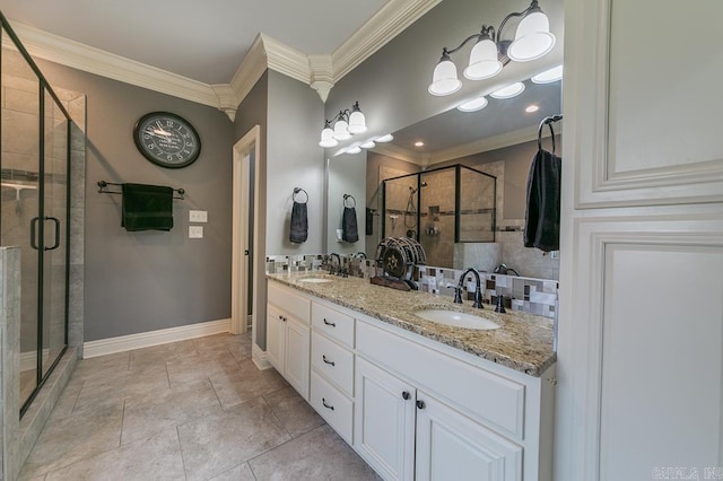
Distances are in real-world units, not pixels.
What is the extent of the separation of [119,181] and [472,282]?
3268 mm

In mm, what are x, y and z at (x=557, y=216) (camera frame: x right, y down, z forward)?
(633, -78, 887)

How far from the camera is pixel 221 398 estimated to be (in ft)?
6.42

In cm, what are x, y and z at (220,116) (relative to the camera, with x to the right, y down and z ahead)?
(-162, -143, 317)

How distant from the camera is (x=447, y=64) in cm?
147

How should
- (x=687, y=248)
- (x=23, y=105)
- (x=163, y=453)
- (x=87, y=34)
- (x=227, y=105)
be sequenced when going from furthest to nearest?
(x=227, y=105)
(x=87, y=34)
(x=23, y=105)
(x=163, y=453)
(x=687, y=248)

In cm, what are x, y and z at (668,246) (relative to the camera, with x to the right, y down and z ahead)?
(74, 1, 66)

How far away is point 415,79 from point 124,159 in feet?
9.20

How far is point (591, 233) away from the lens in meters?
0.77

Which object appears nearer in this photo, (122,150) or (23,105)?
(23,105)

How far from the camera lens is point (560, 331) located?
0.83 m

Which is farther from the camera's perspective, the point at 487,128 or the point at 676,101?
the point at 487,128

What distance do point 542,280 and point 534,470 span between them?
2.42 ft

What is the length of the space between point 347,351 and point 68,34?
11.1 feet

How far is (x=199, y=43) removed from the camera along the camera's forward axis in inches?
91.3

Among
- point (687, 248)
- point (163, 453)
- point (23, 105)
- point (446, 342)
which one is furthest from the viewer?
point (23, 105)

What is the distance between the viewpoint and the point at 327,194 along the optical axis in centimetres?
260

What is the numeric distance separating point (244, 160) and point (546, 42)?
2.85m

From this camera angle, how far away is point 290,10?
1.94 metres

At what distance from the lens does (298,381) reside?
72.3 inches

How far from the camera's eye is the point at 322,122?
8.73 feet

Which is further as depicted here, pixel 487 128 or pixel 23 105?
pixel 23 105

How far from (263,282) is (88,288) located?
1.67 meters
